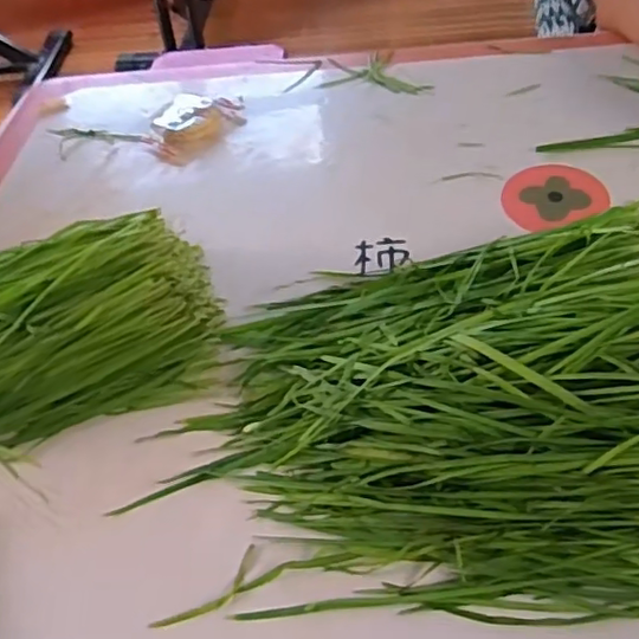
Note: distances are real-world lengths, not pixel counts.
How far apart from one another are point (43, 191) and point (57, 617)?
1.489 ft

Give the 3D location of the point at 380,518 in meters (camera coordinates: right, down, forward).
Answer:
(0.039, 0.126, 0.425)

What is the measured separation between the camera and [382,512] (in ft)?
1.40

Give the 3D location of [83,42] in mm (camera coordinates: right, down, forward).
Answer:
(-841, -998, 2586)

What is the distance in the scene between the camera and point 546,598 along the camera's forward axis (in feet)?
1.26

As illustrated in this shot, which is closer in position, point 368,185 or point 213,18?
point 368,185

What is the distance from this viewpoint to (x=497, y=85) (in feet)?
2.42

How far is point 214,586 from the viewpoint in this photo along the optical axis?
42.4cm

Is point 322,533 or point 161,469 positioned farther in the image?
point 161,469

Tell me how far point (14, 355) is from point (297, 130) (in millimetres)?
372

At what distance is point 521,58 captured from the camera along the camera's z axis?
0.77 meters

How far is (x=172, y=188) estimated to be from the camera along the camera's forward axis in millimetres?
700

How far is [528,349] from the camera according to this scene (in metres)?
0.42

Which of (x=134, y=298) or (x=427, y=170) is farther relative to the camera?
(x=427, y=170)

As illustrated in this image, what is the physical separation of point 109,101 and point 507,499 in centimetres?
67.0

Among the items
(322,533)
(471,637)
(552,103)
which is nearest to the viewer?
(471,637)

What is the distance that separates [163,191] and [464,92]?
335mm

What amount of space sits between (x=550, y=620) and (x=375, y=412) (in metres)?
0.16

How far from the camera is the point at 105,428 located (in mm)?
517

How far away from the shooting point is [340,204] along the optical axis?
64.7 centimetres

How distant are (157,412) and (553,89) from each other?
52.5 centimetres

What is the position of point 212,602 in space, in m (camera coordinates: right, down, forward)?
(-0.064, 0.172, 0.416)

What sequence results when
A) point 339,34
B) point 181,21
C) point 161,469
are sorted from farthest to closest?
point 339,34 > point 181,21 > point 161,469
